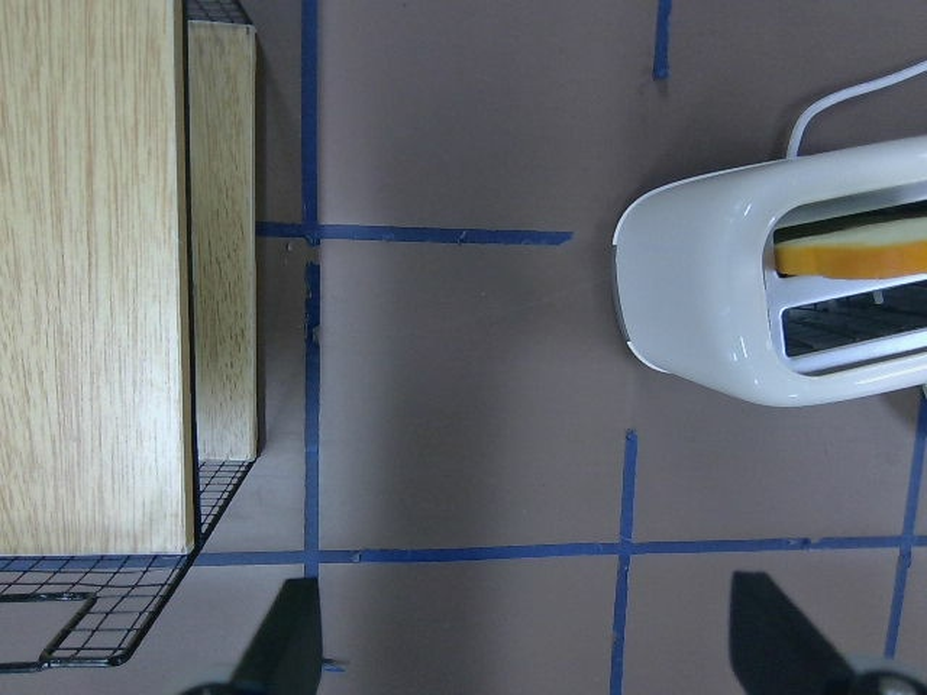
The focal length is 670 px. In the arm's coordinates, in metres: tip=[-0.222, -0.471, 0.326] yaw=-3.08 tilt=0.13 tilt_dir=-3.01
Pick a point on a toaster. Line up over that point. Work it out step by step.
Toaster: at (695, 290)
Going straight down, the gripper lands at: (428, 383)
Error right in the picture ≈ 0.137 m
Error up in the picture ≈ 0.067 m
Picture right, in the arm's axes = (cos(yaw), sin(yaw)) = (cos(-3.08), sin(-3.08)) = (-0.998, -0.062)
Picture up, in the arm's axes = (-sin(yaw), cos(yaw)) = (0.062, -0.998)
Move = error right · picture right + error up · picture up = 0.137 · (-0.998, -0.062) + 0.067 · (0.062, -0.998) = (-0.133, -0.075) m
New position = tip + move = (-0.222, -0.471) + (-0.133, -0.075) = (-0.355, -0.546) m
Length of the move = √((-0.133)² + (-0.075)²) = 0.153 m
Lined up already (within 0.02 m)? 0.153 ≥ 0.02, so no
